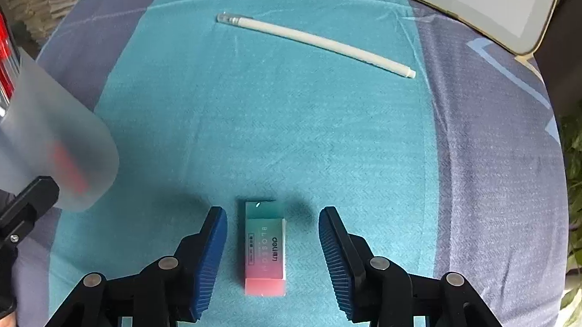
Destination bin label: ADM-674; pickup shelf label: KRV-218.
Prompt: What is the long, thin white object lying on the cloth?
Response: A pencil.

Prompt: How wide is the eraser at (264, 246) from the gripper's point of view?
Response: 1.9 centimetres

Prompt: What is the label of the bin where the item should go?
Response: The item should go in the bin labelled ADM-674.

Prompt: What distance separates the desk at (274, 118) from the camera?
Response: 16.0 centimetres

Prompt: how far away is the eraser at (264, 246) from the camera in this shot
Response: 12.2 centimetres

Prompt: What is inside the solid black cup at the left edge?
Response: The cup is translucent whitish, not black; it holds some red items.

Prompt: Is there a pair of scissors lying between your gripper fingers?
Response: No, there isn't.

